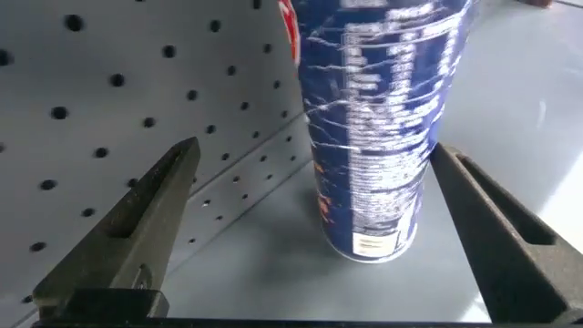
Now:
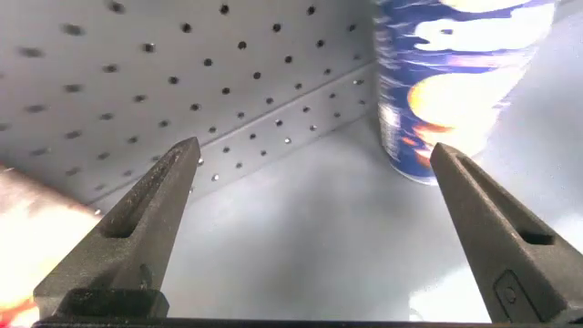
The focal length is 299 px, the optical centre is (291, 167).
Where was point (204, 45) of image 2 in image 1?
[31, 165]
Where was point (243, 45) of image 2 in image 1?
[102, 150]
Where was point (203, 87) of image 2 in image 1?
[44, 219]
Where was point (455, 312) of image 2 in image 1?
out of view
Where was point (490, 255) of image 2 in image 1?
on the gripper
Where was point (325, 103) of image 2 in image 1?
[230, 189]
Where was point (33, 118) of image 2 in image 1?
out of view
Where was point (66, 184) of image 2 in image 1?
out of view
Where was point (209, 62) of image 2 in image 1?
[46, 185]
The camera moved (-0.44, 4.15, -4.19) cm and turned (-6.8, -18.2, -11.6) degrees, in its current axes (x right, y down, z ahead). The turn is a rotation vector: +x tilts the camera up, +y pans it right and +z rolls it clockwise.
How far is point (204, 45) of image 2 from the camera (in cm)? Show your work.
In image 1: (31, 165)
Lens distortion: small
With the camera's turn undone = (31, 165) rotated by (6.8, 18.2, 11.6) degrees = (170, 98)
Shift in y = 98 - 45 = 53 px
Pixels from centre = 98 - 167 = -69 px
Depth = (focal length · move down - pixels from centre · move ahead) / shift = (299 · 4.15 - (-69) · (-4.19)) / 53 = (1240.85 - 289.11) / 53 = 951.74 / 53 = 18.0 cm
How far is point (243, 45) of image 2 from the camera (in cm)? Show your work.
In image 1: (102, 150)
Lens distortion: small
With the camera's turn undone = (102, 150) rotated by (6.8, 18.2, 11.6) degrees = (223, 94)
Shift in y = 94 - 45 = 49 px
Pixels from centre = 94 - 167 = -73 px
Depth = (focal length · move down - pixels from centre · move ahead) / shift = (299 · 4.15 - (-73) · (-4.19)) / 49 = (1240.85 - 305.87) / 49 = 934.98 / 49 = 19.1 cm
